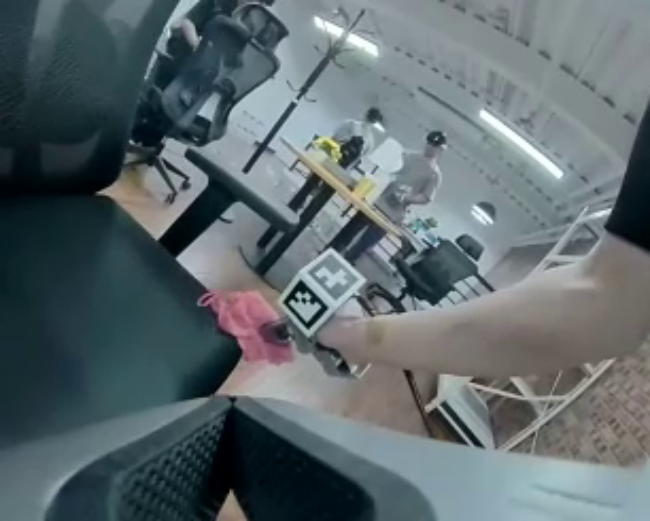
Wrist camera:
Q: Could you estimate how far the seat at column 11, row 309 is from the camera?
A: 24.6 cm.
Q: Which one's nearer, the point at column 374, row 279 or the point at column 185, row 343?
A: Pretty sure it's the point at column 185, row 343.
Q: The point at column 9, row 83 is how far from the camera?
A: The camera is 24.8 cm from the point at column 9, row 83.
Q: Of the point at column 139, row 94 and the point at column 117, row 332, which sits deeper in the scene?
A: That would be the point at column 139, row 94.
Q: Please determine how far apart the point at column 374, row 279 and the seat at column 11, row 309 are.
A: About 340.8 cm, straight-line.
